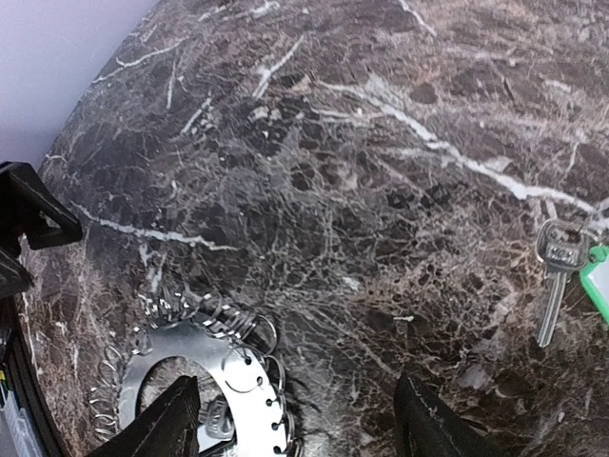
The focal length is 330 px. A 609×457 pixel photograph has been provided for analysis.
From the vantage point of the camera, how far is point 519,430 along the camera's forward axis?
9.0 cm

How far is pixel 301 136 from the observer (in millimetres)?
191

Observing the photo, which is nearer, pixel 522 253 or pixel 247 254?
pixel 522 253

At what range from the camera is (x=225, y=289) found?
0.578 feet

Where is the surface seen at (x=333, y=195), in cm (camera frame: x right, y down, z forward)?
(2.0, -1.7, 16.7)

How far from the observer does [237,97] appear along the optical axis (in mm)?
237

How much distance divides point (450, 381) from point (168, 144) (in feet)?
0.857

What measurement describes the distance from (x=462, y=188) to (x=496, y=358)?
0.077 metres

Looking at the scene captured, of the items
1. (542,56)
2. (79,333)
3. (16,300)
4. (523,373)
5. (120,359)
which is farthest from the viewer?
(16,300)

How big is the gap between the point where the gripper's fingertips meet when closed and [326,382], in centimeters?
4.5

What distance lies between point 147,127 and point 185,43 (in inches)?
5.22

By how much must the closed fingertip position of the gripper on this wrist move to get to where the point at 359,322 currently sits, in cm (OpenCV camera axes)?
(2.8, -1.1, 4.4)

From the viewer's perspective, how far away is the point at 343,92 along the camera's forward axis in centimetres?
19.0

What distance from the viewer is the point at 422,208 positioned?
0.468 feet

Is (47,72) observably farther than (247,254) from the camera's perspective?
Yes

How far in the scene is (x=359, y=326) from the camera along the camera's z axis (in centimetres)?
13.7

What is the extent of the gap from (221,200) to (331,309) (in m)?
0.101

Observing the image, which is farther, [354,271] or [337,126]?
[337,126]

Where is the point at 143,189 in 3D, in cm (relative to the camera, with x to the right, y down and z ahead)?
(-12.7, -3.3, 25.1)

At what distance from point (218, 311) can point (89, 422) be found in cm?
16.2

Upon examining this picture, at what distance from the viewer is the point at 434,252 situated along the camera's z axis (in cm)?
13.3

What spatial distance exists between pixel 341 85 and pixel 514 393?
192 mm

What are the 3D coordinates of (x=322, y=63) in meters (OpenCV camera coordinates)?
(0.019, -0.117, 0.209)

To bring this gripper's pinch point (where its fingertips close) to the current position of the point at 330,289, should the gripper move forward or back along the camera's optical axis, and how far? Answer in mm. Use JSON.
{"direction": "forward", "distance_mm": 56}

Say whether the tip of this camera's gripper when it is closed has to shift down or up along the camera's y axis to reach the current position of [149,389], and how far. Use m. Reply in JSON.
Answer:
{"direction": "down", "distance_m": 0.050}

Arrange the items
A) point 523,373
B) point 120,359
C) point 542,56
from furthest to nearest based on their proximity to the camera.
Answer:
1. point 120,359
2. point 542,56
3. point 523,373

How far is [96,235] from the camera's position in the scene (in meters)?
0.265
